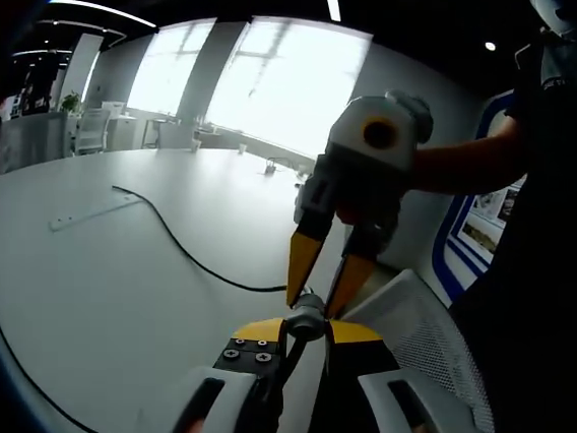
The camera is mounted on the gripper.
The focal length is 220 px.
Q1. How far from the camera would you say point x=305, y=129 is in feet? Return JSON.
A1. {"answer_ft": 8}

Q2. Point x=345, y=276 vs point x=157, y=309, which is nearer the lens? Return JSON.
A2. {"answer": "point x=345, y=276"}

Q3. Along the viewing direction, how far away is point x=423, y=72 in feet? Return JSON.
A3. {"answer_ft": 6}

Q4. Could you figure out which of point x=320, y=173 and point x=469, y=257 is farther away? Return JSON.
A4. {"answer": "point x=469, y=257"}

